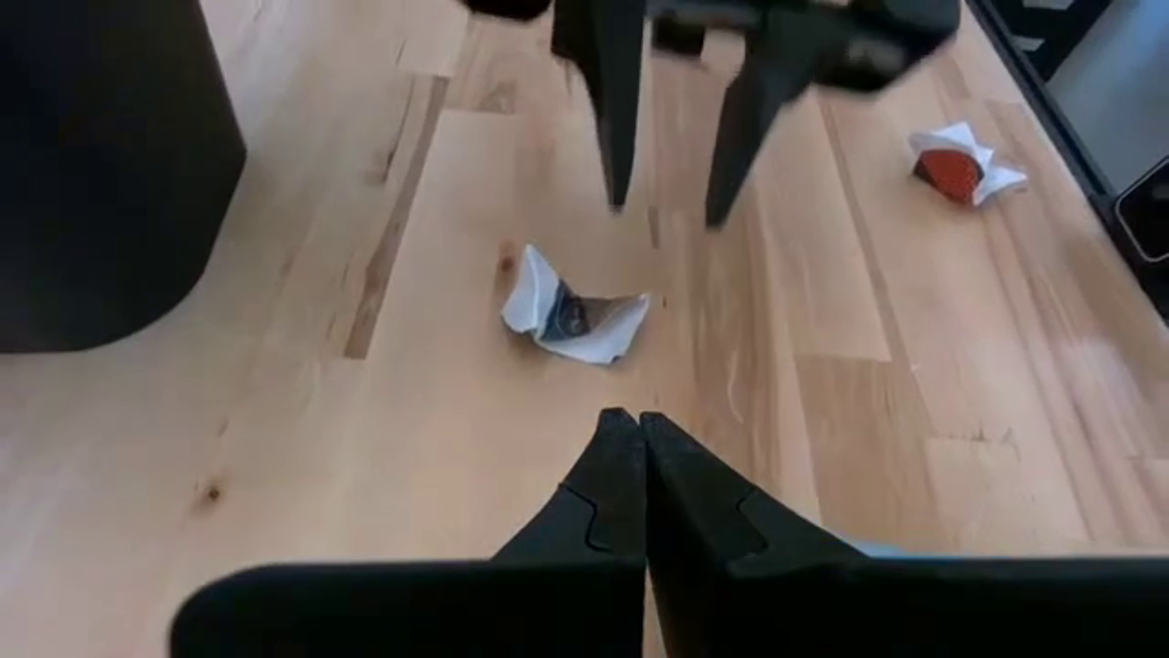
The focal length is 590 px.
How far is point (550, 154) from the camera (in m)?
0.312
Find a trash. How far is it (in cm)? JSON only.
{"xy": [581, 328], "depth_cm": 25.0}
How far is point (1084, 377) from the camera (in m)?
0.255
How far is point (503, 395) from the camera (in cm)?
23.0
